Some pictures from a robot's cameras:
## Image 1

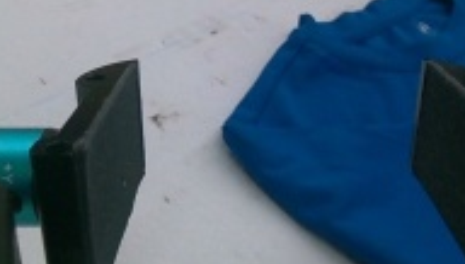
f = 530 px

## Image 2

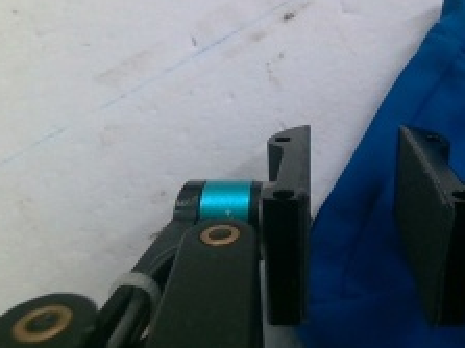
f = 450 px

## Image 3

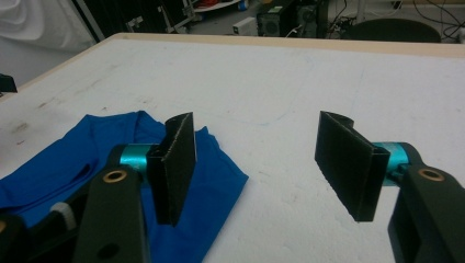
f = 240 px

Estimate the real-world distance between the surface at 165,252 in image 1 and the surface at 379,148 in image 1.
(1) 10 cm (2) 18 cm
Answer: (1)
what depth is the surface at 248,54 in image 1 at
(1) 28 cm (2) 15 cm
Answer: (1)
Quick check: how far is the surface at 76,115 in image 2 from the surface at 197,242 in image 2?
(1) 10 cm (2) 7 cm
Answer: (2)
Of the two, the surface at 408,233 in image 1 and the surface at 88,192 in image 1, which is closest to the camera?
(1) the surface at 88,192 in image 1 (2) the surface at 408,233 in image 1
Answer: (1)
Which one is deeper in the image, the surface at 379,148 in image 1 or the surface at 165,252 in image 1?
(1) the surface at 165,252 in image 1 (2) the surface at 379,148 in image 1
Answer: (2)
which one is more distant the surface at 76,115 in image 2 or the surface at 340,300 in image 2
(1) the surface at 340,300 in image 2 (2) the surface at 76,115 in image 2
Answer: (2)
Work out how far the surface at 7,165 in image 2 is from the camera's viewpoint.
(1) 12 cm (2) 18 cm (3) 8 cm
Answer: (1)
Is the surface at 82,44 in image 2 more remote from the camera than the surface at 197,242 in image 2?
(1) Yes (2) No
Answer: (1)
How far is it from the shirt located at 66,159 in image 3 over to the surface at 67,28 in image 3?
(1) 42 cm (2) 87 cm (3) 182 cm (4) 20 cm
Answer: (3)
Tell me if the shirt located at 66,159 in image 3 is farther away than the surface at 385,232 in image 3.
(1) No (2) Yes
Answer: (2)
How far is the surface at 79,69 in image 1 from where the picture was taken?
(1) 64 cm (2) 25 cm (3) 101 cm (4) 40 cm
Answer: (2)
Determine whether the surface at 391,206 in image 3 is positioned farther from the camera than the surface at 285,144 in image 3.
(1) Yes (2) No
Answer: (2)
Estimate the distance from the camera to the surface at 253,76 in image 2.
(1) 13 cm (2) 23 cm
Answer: (1)
